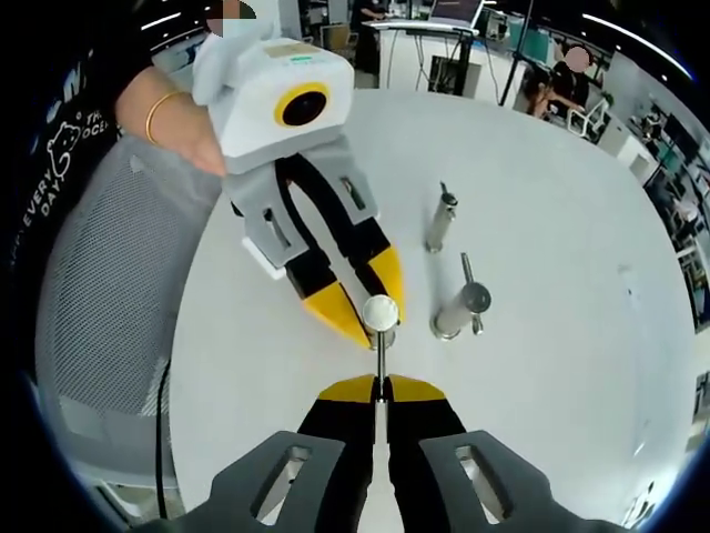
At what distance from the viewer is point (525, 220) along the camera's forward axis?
0.229m

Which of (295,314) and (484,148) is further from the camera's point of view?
(484,148)

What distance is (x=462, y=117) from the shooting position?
34.0cm

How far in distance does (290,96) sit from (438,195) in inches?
7.94

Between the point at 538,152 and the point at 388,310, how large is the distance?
42.4cm

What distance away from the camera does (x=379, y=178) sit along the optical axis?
0.254m

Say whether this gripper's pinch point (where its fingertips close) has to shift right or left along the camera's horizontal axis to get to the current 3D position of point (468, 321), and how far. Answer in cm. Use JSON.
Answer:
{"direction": "right", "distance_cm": 5.6}

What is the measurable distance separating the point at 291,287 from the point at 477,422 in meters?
0.192

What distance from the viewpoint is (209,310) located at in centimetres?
18.3

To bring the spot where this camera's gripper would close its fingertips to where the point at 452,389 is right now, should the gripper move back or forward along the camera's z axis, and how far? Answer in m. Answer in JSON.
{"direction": "forward", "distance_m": 0.030}

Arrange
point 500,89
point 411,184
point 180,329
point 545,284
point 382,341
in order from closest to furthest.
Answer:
point 382,341 < point 180,329 < point 545,284 < point 411,184 < point 500,89

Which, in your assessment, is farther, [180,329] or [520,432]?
[180,329]

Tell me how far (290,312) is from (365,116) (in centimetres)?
33.0

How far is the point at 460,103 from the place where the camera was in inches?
14.71

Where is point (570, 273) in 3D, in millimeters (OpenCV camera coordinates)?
(232, 4, 198)

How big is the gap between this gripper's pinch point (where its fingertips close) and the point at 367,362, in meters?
0.043

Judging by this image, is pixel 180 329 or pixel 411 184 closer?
pixel 180 329

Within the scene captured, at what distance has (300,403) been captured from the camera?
5.97 inches

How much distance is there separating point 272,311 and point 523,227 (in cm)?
27.4

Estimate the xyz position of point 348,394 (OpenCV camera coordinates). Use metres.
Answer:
(-0.009, 0.051, 0.086)

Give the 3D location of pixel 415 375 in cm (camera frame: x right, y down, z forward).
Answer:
(3.4, 7.9, 16.2)

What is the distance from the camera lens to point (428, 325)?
0.588 ft

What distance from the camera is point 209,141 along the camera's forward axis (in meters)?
0.107

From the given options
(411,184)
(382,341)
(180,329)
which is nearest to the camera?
(382,341)

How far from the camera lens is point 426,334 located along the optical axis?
6.93 inches

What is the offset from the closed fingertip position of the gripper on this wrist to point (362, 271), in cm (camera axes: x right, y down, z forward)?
(-0.9, -6.1, 1.7)

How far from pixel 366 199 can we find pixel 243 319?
0.144 metres
